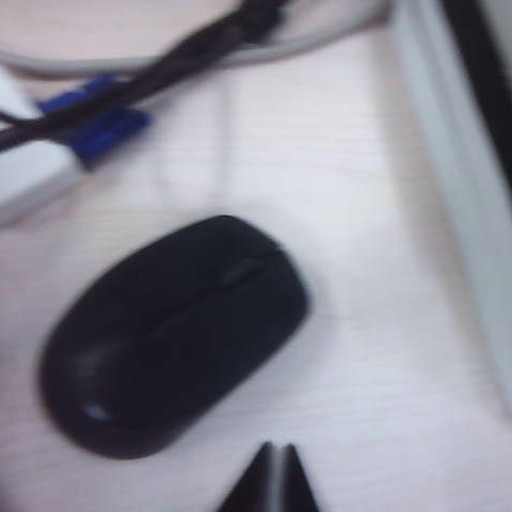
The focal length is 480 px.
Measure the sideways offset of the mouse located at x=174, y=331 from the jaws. left 0.041 metres
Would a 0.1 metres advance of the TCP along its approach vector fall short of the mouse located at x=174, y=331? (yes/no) no
